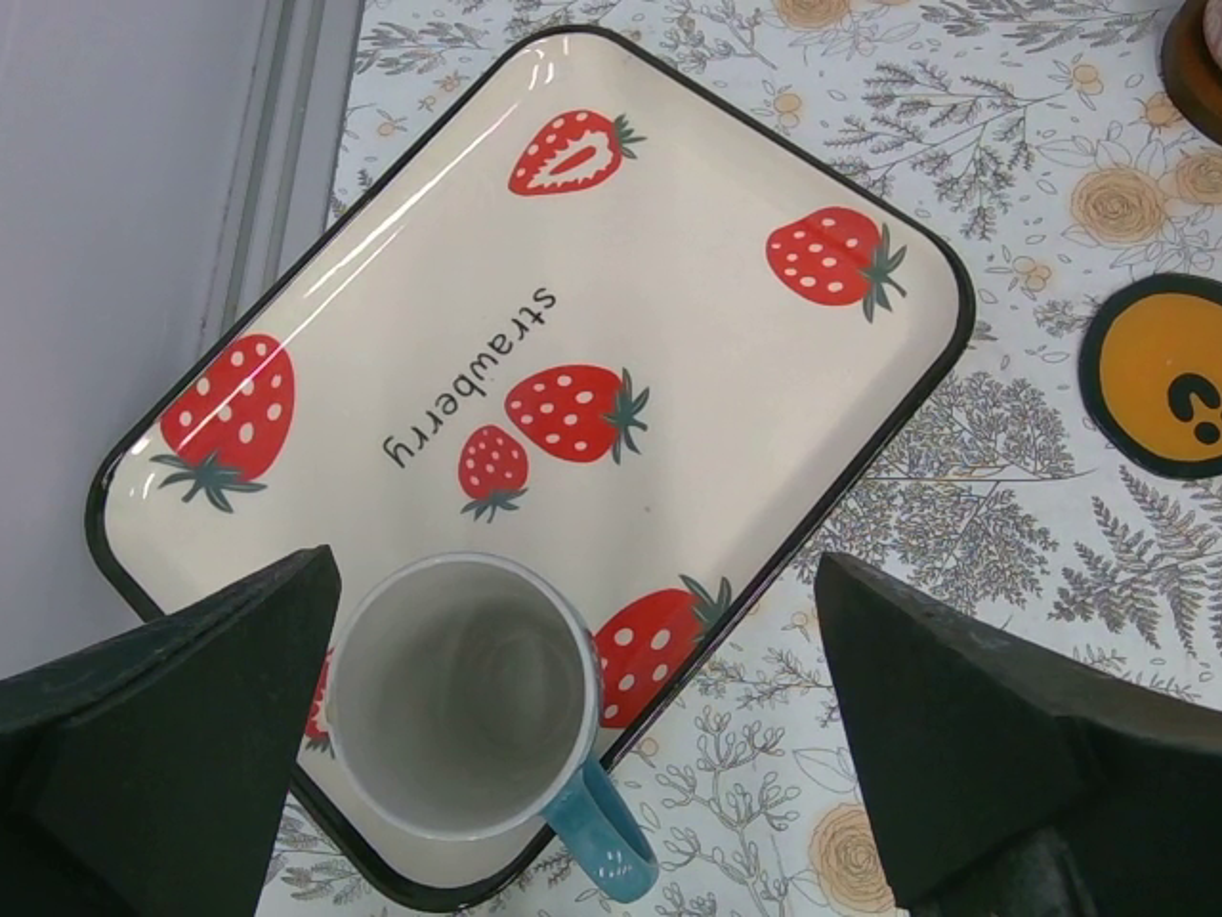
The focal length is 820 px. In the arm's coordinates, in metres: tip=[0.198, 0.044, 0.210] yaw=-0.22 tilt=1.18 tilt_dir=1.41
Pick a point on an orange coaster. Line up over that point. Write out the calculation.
Orange coaster: pixel (1190, 381)
Going straight down, the gripper lands at: (645, 656)
Gap right in the image ≈ 0.229 m
Gap up in the image ≈ 0.111 m
Image right, in the arm's axes = (cos(yaw), sin(yaw)) = (cos(-0.22), sin(-0.22)) = (0.976, -0.218)
Image up, in the arm's axes = (-sin(yaw), cos(yaw)) = (0.218, 0.976)
Move = gap right × image right + gap up × image up = 0.229 × (0.976, -0.218) + 0.111 × (0.218, 0.976) = (0.248, 0.058) m
New position = tip + move = (0.198, 0.044) + (0.248, 0.058) = (0.446, 0.102) m
Distance to move = √(0.248² + 0.058²) = 0.255 m
Lined up to begin with (within 0.02 m)? 0.255 ≥ 0.02, so no
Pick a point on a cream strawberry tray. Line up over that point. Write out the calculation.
Cream strawberry tray: pixel (577, 371)
Going straight down, the gripper lands at: (645, 656)
Gap right in the image ≈ -0.029 m
Gap up in the image ≈ 0.128 m
Image right, in the arm's axes = (cos(yaw), sin(yaw)) = (cos(-0.22), sin(-0.22)) = (0.976, -0.218)
Image up, in the arm's axes = (-sin(yaw), cos(yaw)) = (0.218, 0.976)
Move = gap right × image right + gap up × image up = -0.029 × (0.976, -0.218) + 0.128 × (0.218, 0.976) = (0.000, 0.131) m
New position = tip + move = (0.198, 0.044) + (0.000, 0.131) = (0.198, 0.175) m
Distance to move = √(0.000² + 0.131²) = 0.131 m
Lined up to begin with (within 0.02 m)? 0.131 ≥ 0.02, so no
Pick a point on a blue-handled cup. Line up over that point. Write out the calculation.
Blue-handled cup: pixel (464, 688)
Going straight down, the gripper lands at: (645, 656)
Gap right in the image ≈ -0.073 m
Gap up in the image ≈ -0.013 m
Image right, in the arm's axes = (cos(yaw), sin(yaw)) = (cos(-0.22), sin(-0.22)) = (0.976, -0.218)
Image up, in the arm's axes = (-sin(yaw), cos(yaw)) = (0.218, 0.976)
Move = gap right × image right + gap up × image up = -0.073 × (0.976, -0.218) + (-0.013) × (0.218, 0.976) = (-0.074, 0.003) m
New position = tip + move = (0.198, 0.044) + (-0.074, 0.003) = (0.124, 0.047) m
Distance to move = √((-0.074)² + 0.003²) = 0.074 m
Lined up to begin with (within 0.02 m)? 0.074 ≥ 0.02, so no
